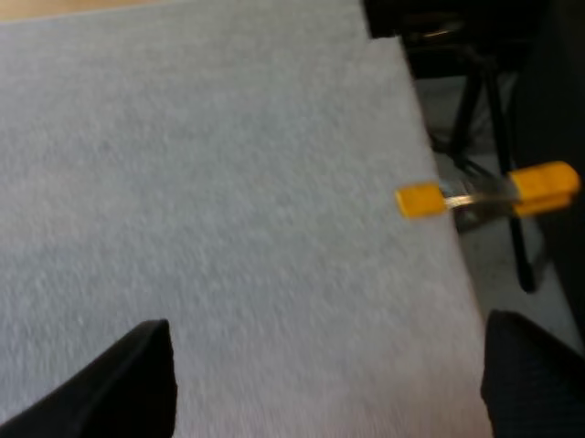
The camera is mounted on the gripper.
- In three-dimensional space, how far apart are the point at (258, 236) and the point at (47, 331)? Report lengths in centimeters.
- 16.0 cm
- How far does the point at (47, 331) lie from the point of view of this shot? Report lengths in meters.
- 0.387 m
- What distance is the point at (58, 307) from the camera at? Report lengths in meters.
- 0.396 m
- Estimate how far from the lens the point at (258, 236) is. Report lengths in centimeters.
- 41.6 cm
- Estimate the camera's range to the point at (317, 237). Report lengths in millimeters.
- 412 mm
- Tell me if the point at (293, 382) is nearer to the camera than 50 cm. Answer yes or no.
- yes
